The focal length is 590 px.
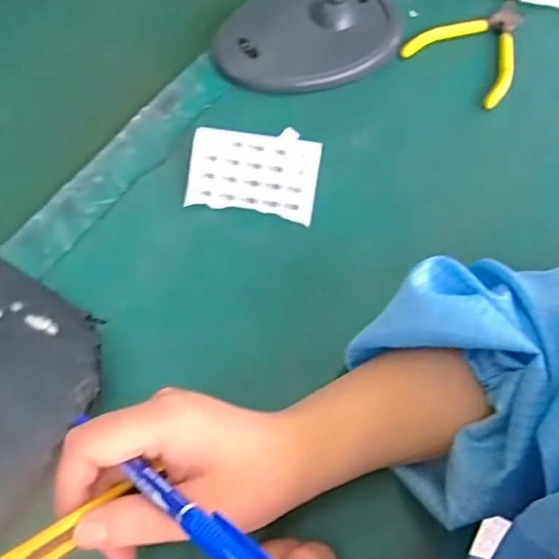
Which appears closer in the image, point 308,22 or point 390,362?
point 390,362

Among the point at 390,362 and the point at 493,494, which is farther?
the point at 390,362

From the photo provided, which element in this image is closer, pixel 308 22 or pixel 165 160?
pixel 165 160

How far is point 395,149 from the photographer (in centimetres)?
46.1

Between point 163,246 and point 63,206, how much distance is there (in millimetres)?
81

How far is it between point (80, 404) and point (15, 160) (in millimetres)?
218

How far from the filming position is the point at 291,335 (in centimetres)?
36.0

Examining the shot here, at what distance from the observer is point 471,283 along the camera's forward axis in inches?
12.47

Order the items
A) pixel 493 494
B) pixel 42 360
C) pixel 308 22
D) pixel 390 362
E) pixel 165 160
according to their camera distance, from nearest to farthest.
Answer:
1. pixel 493 494
2. pixel 390 362
3. pixel 42 360
4. pixel 165 160
5. pixel 308 22

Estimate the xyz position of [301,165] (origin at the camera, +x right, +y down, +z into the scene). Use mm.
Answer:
(16, -82, 423)

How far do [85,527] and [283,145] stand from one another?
27.9 centimetres

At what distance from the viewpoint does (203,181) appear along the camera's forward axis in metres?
0.42

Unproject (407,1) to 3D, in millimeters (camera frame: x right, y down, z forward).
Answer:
(118, -256, 536)

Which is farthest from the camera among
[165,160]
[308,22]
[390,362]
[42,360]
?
[308,22]

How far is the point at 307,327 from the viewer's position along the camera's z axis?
0.37m

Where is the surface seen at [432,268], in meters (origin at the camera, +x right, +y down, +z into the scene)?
(0.086, -0.006, 0.329)

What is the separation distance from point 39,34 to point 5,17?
0.124ft

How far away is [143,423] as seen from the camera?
273mm

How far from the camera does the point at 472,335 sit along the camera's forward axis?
27.9cm

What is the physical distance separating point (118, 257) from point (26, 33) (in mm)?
267

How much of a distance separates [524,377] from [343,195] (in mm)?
206

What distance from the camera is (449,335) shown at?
0.29 metres

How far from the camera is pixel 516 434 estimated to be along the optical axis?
267mm
